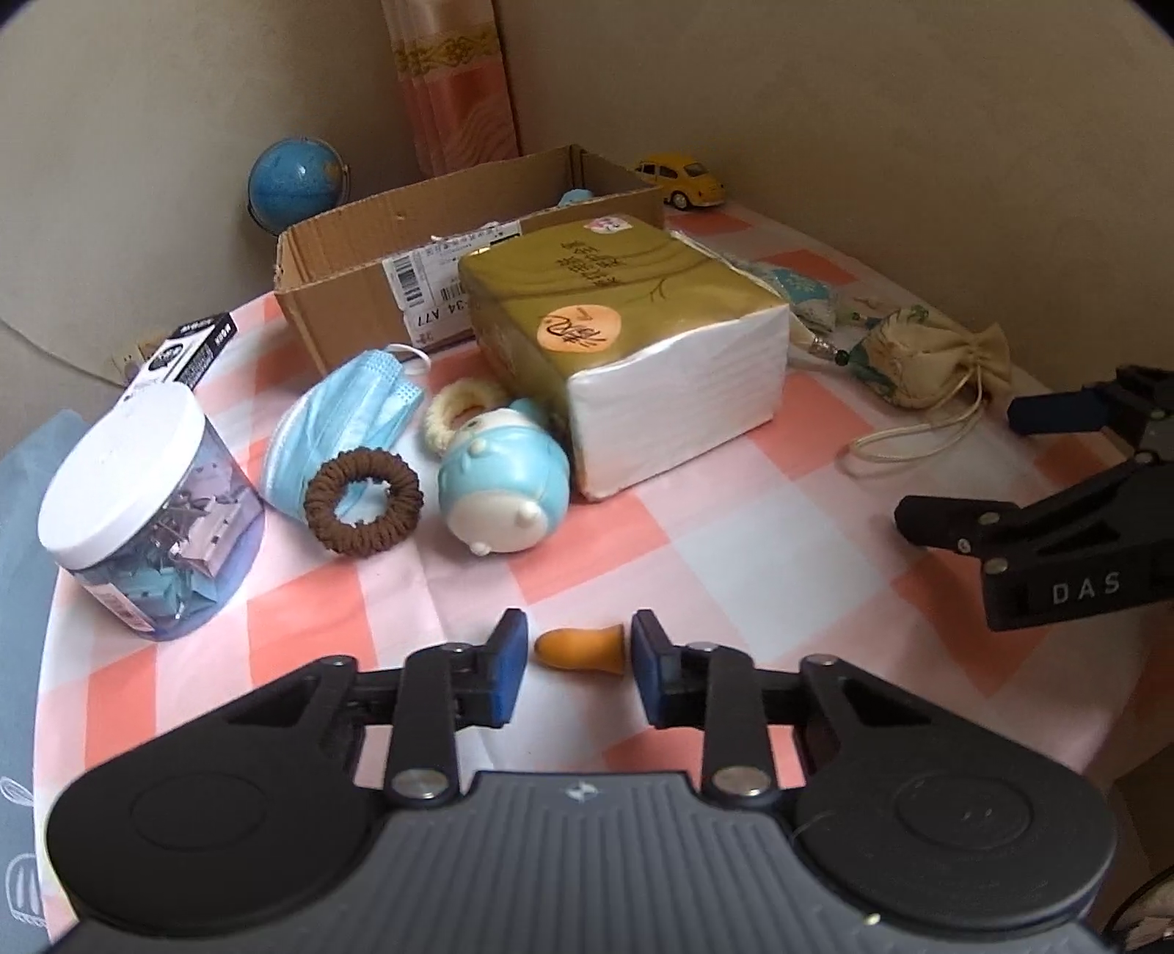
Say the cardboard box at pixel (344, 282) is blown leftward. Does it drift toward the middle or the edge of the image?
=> the edge
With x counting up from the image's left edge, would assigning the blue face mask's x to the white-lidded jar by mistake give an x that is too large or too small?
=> too large
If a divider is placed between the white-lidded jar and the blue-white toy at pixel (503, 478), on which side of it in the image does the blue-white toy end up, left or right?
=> right
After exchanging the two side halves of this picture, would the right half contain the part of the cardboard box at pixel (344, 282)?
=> yes
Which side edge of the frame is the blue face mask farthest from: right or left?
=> right
